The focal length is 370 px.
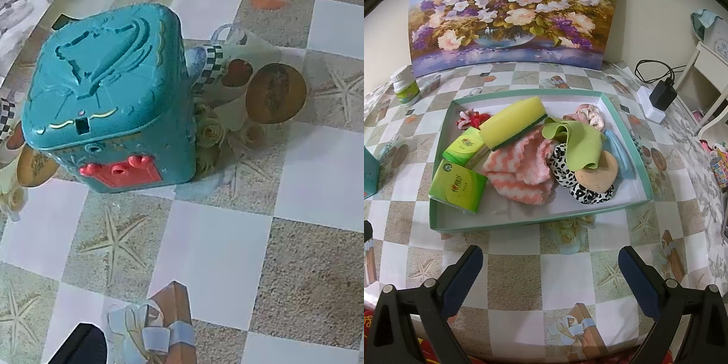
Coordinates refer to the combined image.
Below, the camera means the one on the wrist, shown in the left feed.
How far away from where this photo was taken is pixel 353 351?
16.3 cm

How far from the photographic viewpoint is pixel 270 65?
252 millimetres

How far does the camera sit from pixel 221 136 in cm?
23.7

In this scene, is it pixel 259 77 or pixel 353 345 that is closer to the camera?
pixel 353 345

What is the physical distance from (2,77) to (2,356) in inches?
10.02

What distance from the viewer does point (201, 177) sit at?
0.229 meters

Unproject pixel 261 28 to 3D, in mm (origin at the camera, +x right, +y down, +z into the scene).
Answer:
(58, -124, 269)

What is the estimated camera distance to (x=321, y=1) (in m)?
0.270

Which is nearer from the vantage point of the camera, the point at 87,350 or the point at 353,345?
the point at 87,350

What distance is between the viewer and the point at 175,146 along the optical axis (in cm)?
18.6

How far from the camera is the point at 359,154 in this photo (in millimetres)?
208

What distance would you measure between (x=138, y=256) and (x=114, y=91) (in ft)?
0.342

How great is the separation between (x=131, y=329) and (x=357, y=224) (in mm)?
146

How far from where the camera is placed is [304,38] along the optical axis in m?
0.256

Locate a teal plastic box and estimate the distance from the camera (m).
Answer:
(111,107), 0.155 m

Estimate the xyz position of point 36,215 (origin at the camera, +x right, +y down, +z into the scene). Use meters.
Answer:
(-0.106, 0.022, 0.248)

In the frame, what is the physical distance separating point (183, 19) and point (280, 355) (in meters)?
0.266

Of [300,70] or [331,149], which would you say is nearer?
[331,149]
